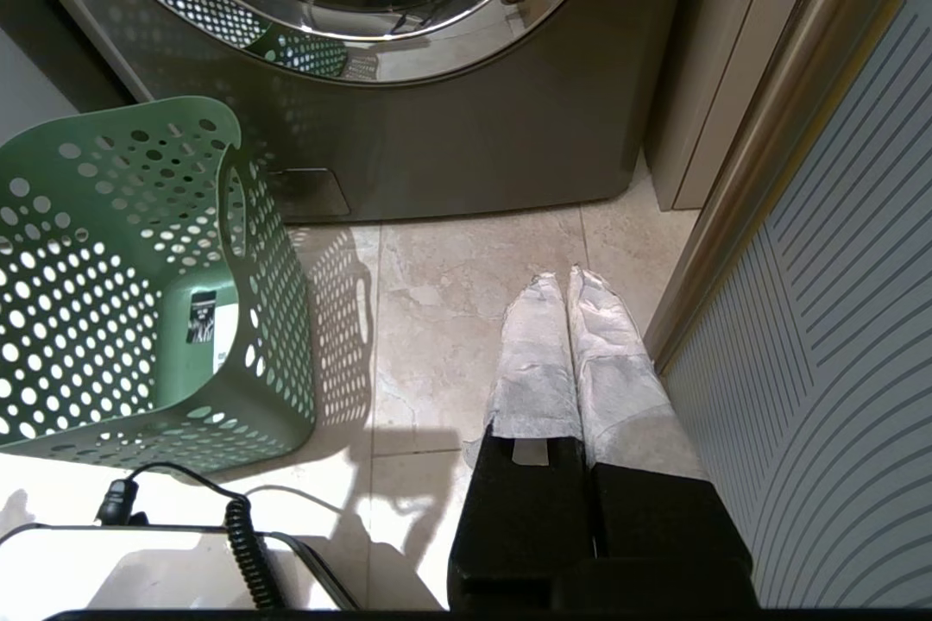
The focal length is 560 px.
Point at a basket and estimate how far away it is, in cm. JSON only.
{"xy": [93, 258], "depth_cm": 71.2}
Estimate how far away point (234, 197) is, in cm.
59.6
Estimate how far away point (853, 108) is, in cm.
28.5
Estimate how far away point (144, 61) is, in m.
0.640
